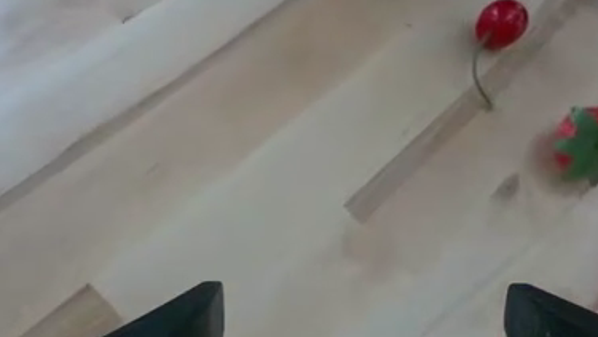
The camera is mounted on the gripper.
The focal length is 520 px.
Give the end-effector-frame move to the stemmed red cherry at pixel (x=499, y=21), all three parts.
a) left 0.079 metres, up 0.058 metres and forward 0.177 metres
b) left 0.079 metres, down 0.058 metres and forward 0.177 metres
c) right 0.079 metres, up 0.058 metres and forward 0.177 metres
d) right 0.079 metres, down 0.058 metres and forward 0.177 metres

c

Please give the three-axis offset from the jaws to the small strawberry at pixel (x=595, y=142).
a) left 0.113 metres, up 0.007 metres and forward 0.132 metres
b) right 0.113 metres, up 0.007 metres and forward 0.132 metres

b

